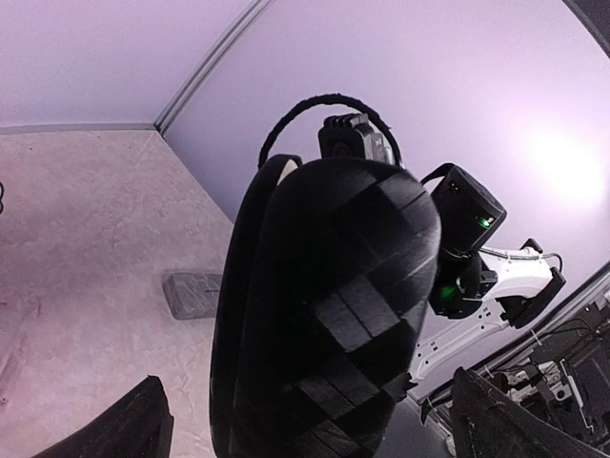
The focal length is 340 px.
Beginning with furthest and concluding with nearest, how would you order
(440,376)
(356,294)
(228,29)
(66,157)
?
(440,376) > (228,29) > (66,157) > (356,294)

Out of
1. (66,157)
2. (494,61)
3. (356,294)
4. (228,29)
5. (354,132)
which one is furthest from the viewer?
(228,29)

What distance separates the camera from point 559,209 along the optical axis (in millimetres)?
591

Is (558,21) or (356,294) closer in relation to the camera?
(356,294)

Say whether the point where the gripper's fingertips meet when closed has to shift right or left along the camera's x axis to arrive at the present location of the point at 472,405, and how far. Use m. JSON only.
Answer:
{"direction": "right", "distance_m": 0.047}

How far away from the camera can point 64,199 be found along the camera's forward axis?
1.391ft

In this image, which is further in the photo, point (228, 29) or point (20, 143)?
point (228, 29)

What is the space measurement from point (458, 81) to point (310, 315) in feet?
2.25

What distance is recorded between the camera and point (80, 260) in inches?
15.31

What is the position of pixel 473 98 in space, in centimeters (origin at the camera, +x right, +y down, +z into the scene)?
(34.7, -27.1, 60.4)

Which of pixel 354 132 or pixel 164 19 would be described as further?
pixel 164 19

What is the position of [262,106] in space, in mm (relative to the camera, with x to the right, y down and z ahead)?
(-101, -286, 744)

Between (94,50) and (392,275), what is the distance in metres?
0.63

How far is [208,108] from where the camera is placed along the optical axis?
0.79 m

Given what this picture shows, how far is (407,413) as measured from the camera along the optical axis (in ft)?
2.36

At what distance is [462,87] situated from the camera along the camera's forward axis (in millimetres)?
605

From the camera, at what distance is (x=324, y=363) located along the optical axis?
0.10 m

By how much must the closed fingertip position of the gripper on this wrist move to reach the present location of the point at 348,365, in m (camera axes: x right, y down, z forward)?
(0.011, -0.010, 0.000)

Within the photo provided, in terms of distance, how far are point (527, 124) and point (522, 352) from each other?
526mm

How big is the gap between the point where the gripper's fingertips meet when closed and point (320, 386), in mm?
4

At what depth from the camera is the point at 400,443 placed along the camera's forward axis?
0.61 metres

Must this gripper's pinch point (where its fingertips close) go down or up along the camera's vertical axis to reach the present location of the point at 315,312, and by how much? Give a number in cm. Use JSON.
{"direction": "up", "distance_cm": 2.8}

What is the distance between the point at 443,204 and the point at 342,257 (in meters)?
0.19

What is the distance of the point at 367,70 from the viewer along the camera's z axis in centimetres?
65.7

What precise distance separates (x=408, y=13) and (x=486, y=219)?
1.933 ft

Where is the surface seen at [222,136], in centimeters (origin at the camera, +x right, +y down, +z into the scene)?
(-20.5, -22.8, 79.2)

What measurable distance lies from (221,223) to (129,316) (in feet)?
1.15
